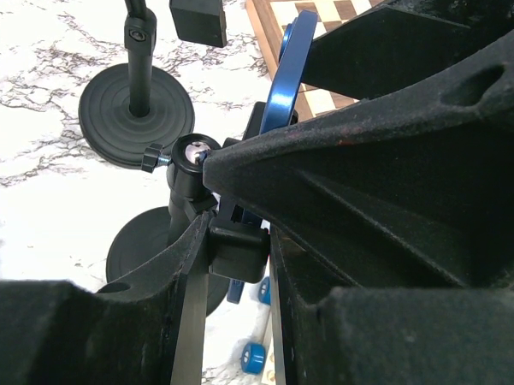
left or right from the fingertips to the black clamp stand at (x=135, y=106) = left
forward reach from the jaw tips to the black clamp stand at (x=135, y=106) (cm) = 17.4
